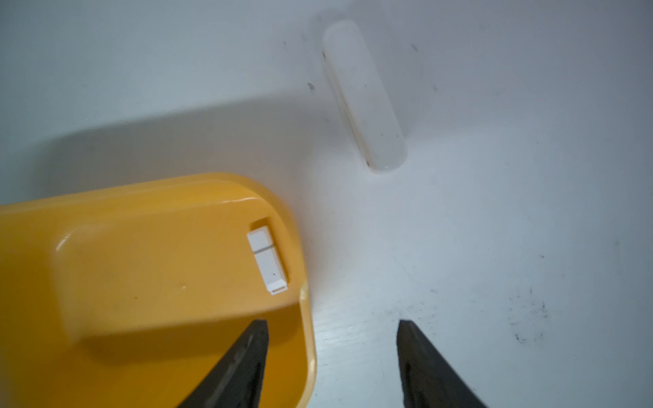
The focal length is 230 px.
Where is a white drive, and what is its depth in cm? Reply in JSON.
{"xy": [267, 260], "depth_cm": 19.8}
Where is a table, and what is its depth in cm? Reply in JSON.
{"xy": [495, 229], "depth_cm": 20.0}
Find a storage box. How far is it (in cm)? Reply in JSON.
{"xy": [141, 275], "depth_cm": 20.6}
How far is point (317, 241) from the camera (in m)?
0.202
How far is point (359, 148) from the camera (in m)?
0.196
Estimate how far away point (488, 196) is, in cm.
19.8
